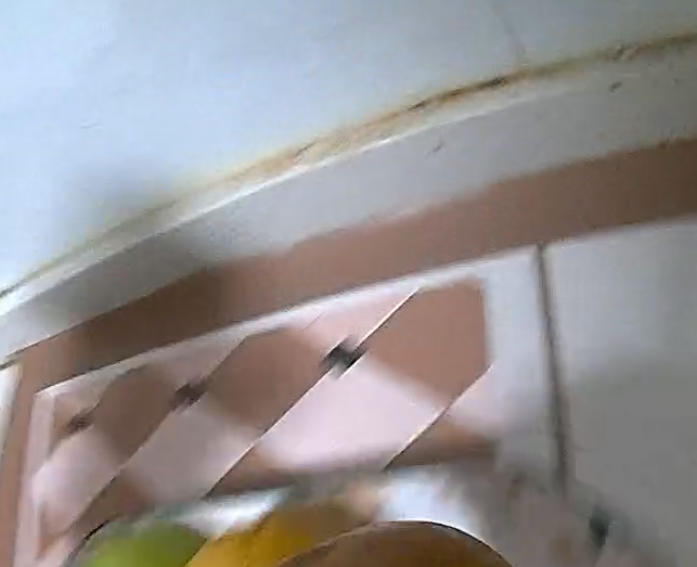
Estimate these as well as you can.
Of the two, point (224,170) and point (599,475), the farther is point (224,170).
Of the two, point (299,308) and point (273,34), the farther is point (299,308).
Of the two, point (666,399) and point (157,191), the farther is point (157,191).
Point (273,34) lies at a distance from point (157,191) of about 4 inches.
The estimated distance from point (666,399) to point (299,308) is 6 inches.
